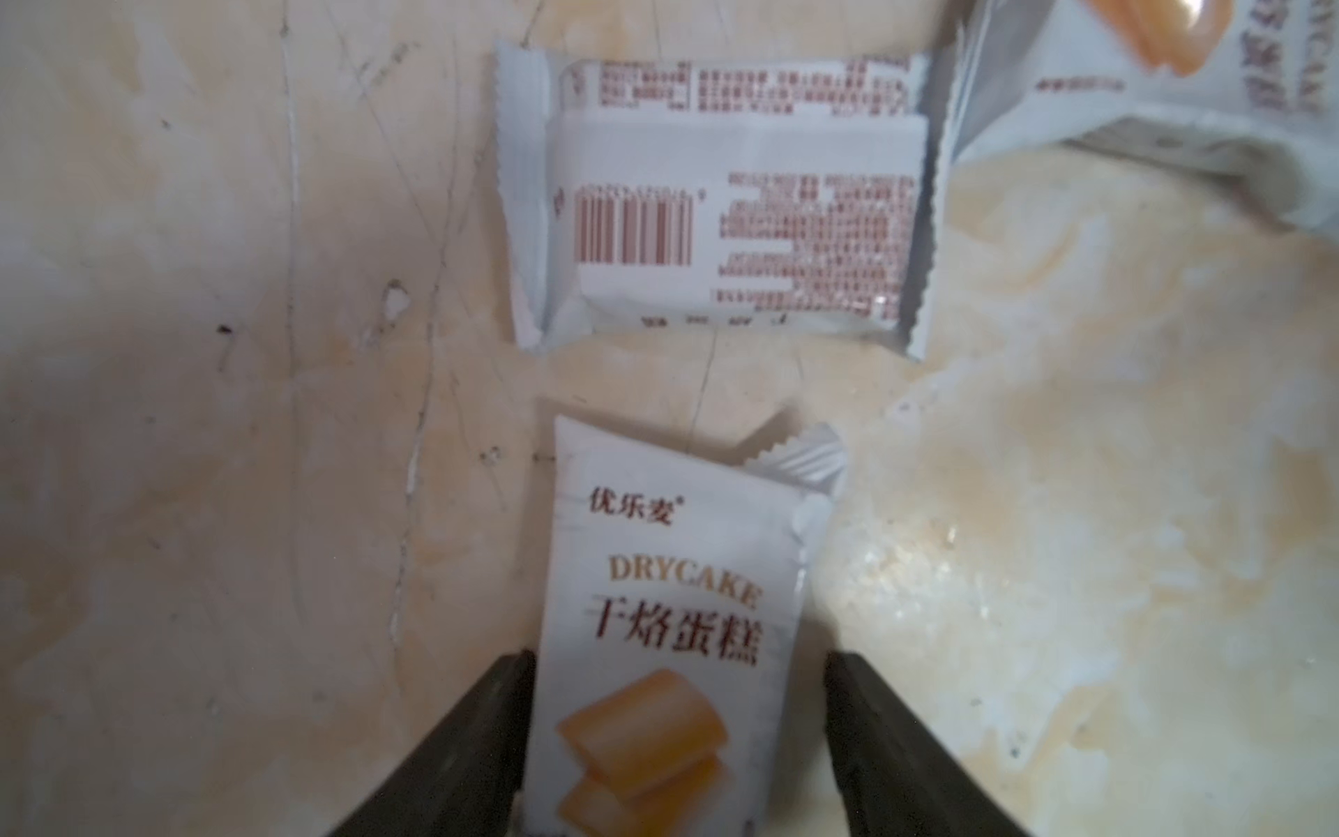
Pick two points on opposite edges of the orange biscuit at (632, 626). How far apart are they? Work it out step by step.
Real size ≈ 4.4 cm
Edges: (542, 619), (795, 641)
Size in the image = √((795 − 542)² + (641 − 619)²) = 254 px
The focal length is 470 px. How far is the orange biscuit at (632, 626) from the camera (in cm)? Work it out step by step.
Distance = focal length × real size ÷ size in the image = 470 × 4.4 ÷ 254 = 8.1 cm
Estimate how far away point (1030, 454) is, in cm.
9.7
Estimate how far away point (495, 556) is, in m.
0.098
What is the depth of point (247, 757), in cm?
9.9
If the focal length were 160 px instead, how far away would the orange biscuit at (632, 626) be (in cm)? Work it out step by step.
Distance = focal length × real size ÷ size in the image = 160 × 4.4 ÷ 254 = 2.8 cm
